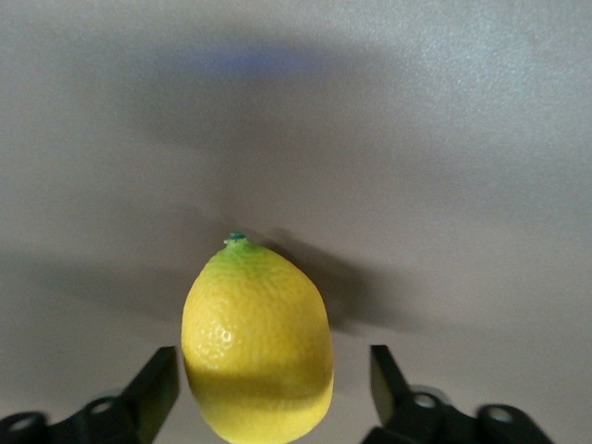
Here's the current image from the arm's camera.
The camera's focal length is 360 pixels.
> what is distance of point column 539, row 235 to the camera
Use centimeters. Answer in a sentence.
Point column 539, row 235 appears at a camera distance of 15 centimeters.
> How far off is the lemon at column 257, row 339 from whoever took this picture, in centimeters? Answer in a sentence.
From the lens, the lemon at column 257, row 339 is about 12 centimeters away.
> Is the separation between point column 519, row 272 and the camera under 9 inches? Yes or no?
Yes.
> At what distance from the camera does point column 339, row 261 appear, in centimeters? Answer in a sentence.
The depth of point column 339, row 261 is 16 centimeters.
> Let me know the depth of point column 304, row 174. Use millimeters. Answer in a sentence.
In this image, the depth of point column 304, row 174 is roughly 149 millimeters.
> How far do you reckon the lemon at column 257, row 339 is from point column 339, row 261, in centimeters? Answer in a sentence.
distance from the lemon at column 257, row 339 to point column 339, row 261 is roughly 6 centimeters
